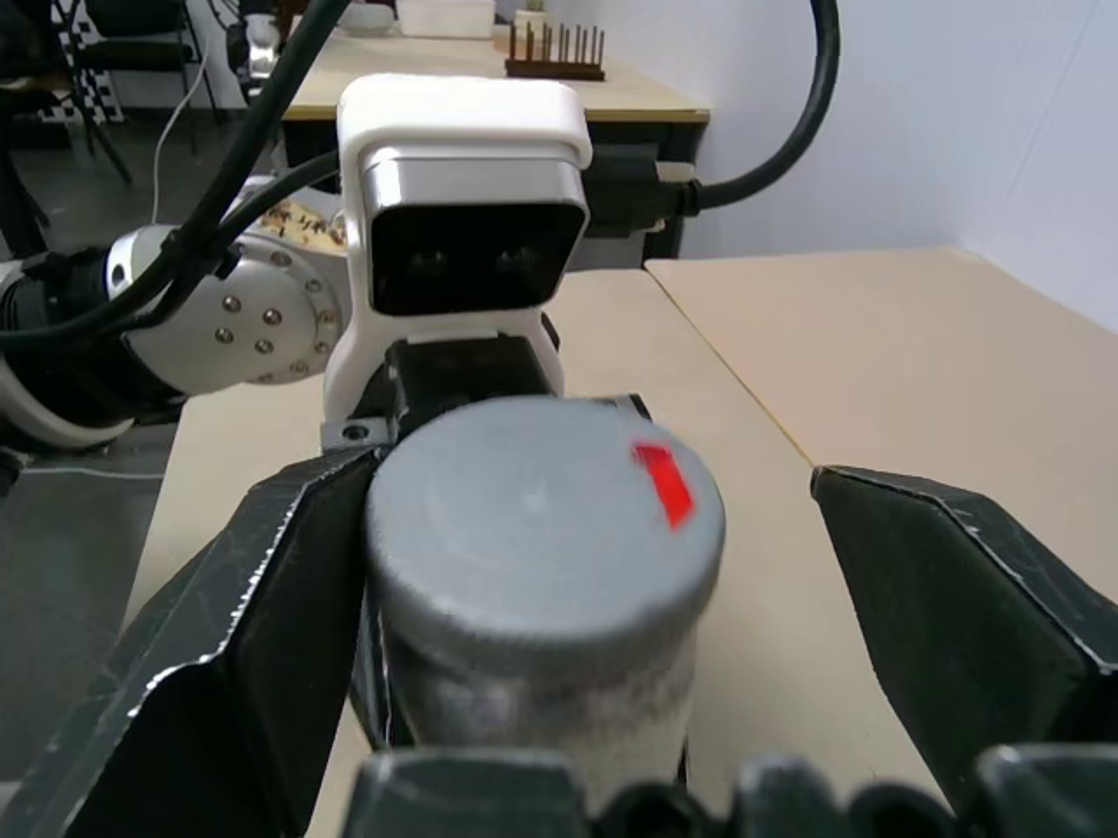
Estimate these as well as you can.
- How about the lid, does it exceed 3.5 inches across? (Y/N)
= N
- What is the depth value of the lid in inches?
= 3.4
